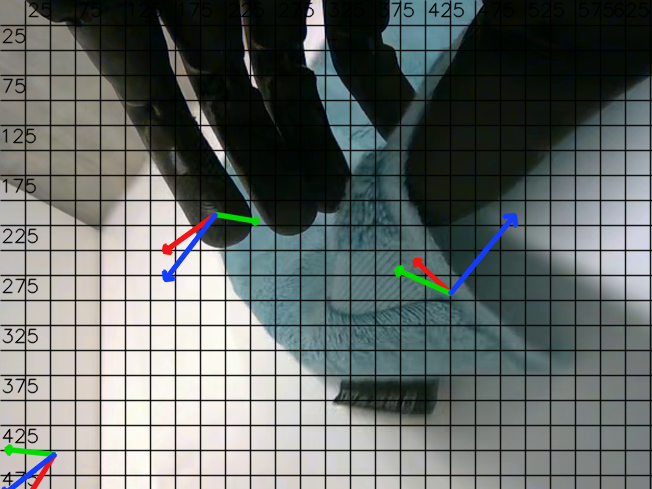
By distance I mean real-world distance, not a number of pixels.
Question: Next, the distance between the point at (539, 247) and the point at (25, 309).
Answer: About 19.0 in.

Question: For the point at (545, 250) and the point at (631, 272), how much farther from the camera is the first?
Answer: About 1.0 in.

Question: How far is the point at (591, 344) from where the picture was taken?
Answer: About 6.5 in.

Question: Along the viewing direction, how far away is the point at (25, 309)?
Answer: About 17.8 in.

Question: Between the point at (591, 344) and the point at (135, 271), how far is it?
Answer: About 18.2 in.

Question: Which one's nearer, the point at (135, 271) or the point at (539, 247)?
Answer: The point at (539, 247).

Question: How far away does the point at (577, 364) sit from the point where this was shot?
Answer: About 6.5 in.

